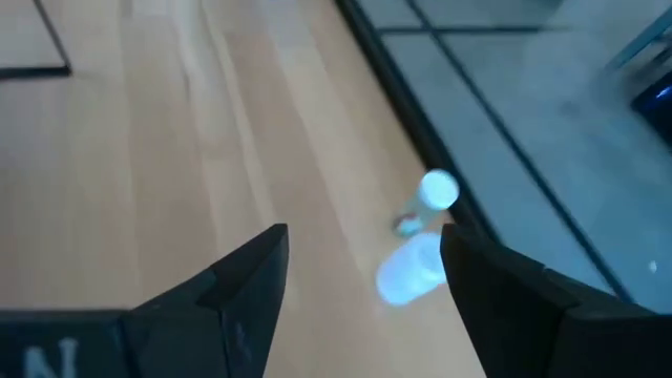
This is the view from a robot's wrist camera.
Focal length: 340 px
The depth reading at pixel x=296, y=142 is 11.9 inches.
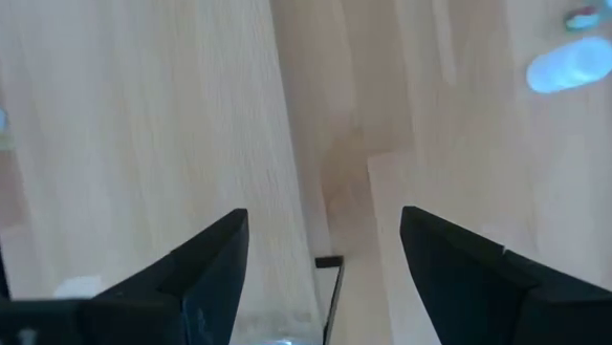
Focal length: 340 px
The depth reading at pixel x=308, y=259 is 7.9 inches.
